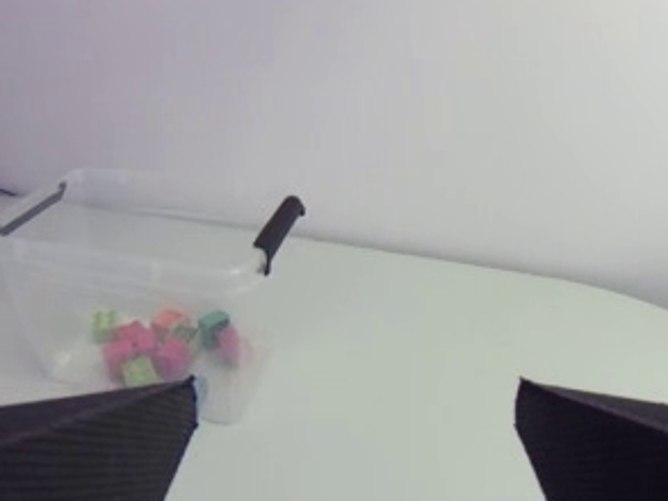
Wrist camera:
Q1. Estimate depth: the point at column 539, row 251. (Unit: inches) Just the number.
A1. 28.6

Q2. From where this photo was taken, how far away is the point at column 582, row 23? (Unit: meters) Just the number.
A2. 0.561

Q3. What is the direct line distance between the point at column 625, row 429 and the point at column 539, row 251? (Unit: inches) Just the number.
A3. 28.1

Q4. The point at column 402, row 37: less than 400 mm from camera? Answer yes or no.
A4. no

